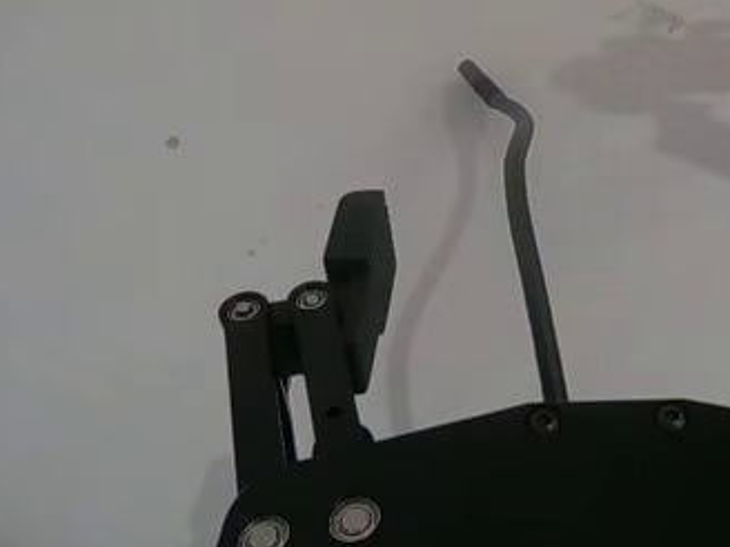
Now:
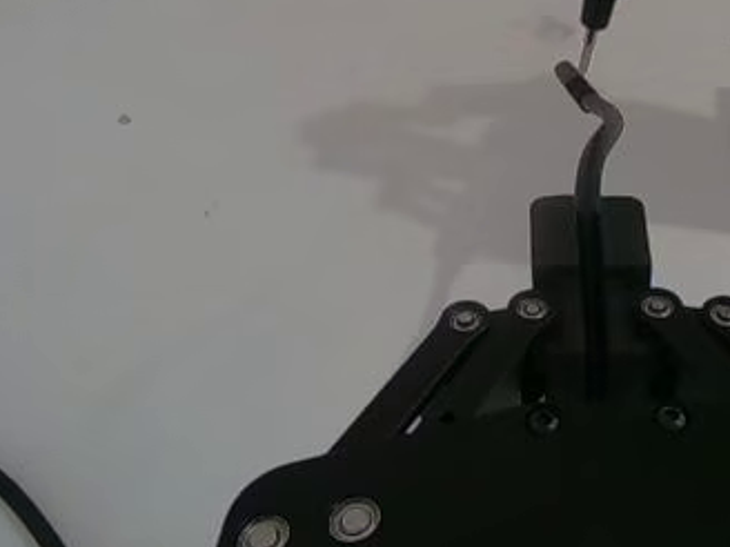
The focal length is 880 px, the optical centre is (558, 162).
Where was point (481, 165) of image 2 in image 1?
[569, 176]
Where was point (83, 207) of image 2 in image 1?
[119, 236]
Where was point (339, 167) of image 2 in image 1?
[403, 183]
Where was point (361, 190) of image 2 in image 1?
[428, 209]
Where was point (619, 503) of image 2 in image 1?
on the gripper
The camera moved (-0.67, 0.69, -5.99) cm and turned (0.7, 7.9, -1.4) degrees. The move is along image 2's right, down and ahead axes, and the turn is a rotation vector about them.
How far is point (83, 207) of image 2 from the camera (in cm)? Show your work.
Match in image 1: (119, 236)
Lens distortion: small
With the camera's turn undone = (119, 236) rotated by (-0.7, -7.9, 1.4) degrees = (-47, 240)
Parallax in x = -47 - 83 = -130 px
Pixels from centre = -47 - 558 = -605 px
Depth = (focal length * move right - pixels from centre * move ahead) / parallax = (880 * (-0.67) - (-605) * (-5.99)) / (-130) = (-589.6 - 3623.95) / (-130) = -4213.55 / (-130) = 32.4 cm
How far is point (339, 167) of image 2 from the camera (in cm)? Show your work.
Match in image 1: (403, 183)
Lens distortion: small
With the camera's turn undone = (403, 183) rotated by (-0.7, -7.9, 1.4) degrees = (273, 189)
Parallax in x = 273 - 339 = -66 px
Pixels from centre = 273 - 558 = -285 px
Depth = (focal length * move right - pixels from centre * move ahead) / parallax = (880 * (-0.67) - (-285) * (-5.99)) / (-66) = (-589.6 - 1707.15) / (-66) = -2296.75 / (-66) = 34.8 cm
